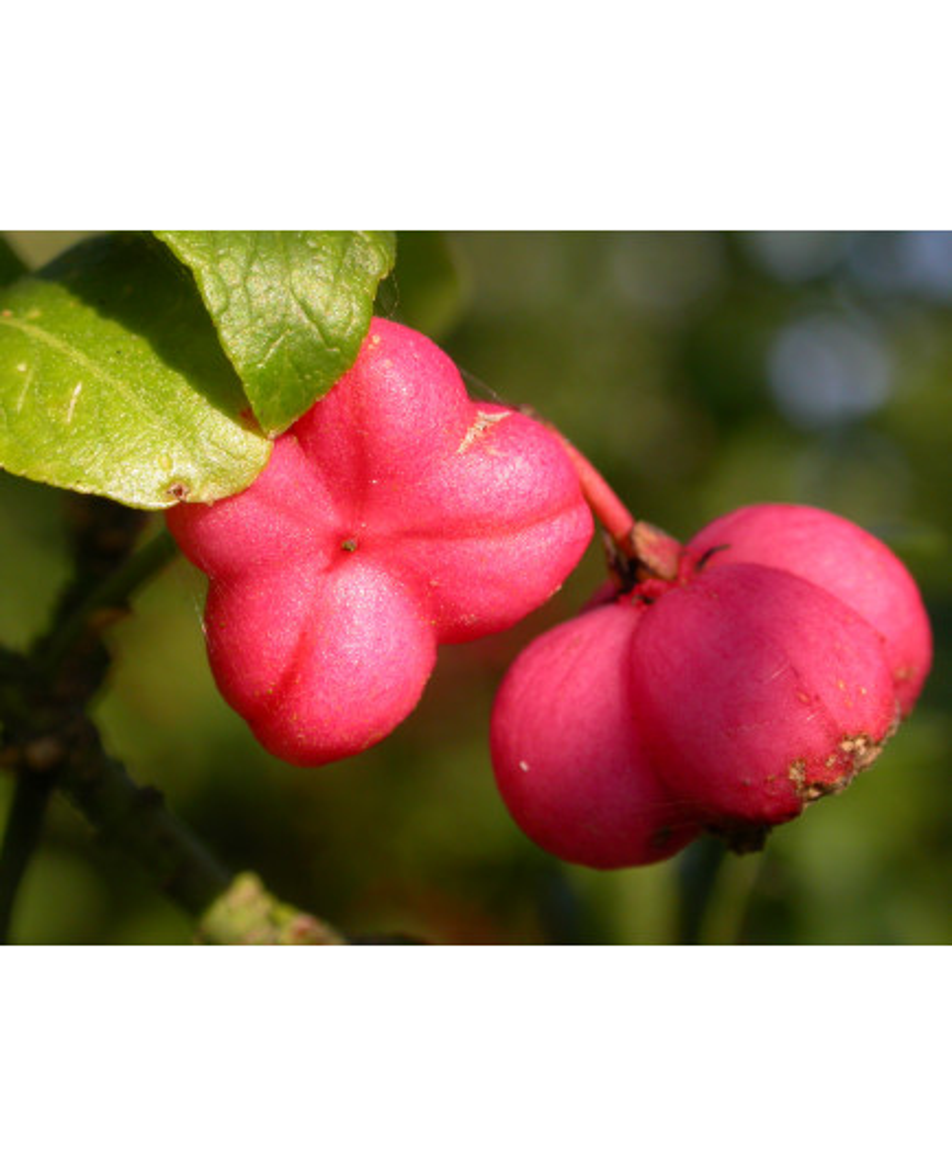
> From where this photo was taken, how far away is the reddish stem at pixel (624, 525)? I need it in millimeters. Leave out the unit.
69
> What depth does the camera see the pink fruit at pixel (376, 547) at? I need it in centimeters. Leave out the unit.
6.2
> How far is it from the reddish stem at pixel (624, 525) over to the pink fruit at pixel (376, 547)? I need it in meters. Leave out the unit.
0.011
